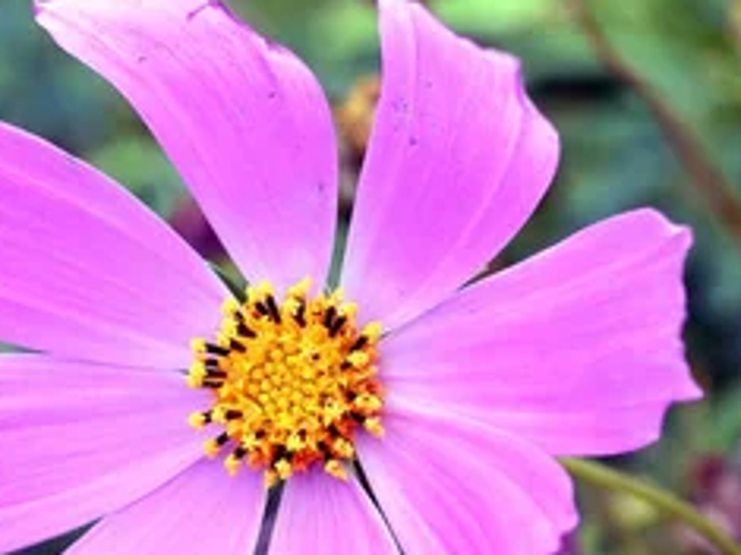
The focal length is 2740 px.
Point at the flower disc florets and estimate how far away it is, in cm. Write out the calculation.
Location: (288, 383)
Endpoints: (256, 468), (323, 294)
Size in the image = √((323 − 256)² + (468 − 294)²) = 186 px
True size ≈ 1.5 cm
Distance from the camera = focal length × true size ÷ size in the image = 2740 × 1.5 ÷ 186 = 22.1 cm
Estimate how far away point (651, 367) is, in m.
0.187
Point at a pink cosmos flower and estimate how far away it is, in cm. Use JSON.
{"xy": [219, 402], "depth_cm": 22.2}
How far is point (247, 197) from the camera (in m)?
0.214
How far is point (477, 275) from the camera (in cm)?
21.2
